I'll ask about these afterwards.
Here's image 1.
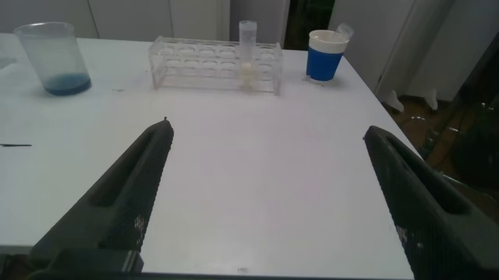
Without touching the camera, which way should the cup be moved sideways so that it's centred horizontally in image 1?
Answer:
left
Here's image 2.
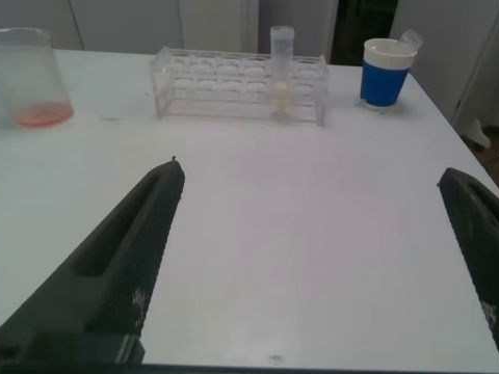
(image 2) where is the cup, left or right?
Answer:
right
